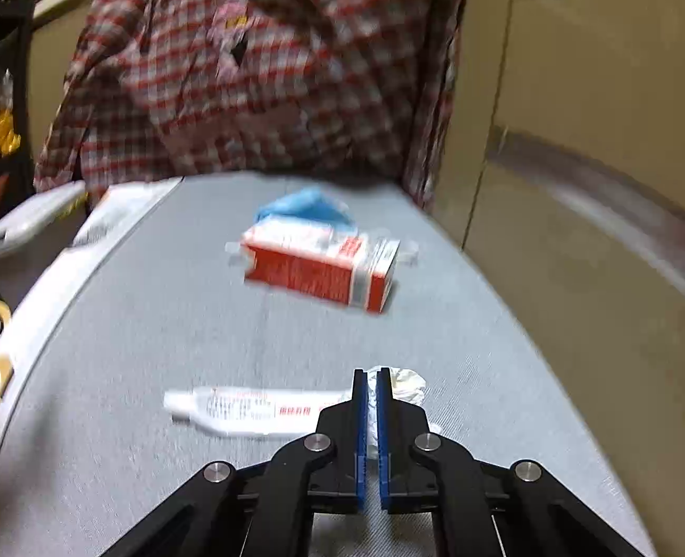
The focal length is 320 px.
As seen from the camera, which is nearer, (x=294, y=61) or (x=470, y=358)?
(x=470, y=358)

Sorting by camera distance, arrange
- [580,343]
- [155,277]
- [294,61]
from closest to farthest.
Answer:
1. [580,343]
2. [155,277]
3. [294,61]

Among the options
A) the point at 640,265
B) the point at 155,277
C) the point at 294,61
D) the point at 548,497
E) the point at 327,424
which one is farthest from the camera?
the point at 294,61

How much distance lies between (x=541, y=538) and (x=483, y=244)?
0.284 m

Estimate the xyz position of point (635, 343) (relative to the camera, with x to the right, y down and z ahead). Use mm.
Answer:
(165, 33, 124)

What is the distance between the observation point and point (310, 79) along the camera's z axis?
0.390 meters

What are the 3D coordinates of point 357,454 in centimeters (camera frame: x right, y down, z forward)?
(0.3, 4.5, 7.4)

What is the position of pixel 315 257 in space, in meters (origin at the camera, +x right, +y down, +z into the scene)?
(-0.019, -0.015, 0.234)

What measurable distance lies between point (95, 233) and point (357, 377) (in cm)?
39.8

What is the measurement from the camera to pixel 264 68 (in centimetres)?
40.5

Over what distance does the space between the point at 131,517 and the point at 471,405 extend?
200 mm

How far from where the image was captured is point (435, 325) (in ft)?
0.761

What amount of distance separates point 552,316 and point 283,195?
1.238 ft

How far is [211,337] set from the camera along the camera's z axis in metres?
0.209

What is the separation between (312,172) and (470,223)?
0.328 meters

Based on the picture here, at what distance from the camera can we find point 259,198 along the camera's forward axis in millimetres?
439

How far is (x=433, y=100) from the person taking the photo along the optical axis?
0.352m

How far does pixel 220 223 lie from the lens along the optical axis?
1.197ft

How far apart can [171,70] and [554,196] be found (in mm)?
621

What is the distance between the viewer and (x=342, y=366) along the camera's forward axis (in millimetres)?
196

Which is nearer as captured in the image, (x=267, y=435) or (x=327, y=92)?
(x=267, y=435)

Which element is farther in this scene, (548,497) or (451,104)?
(451,104)

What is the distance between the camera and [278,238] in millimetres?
252
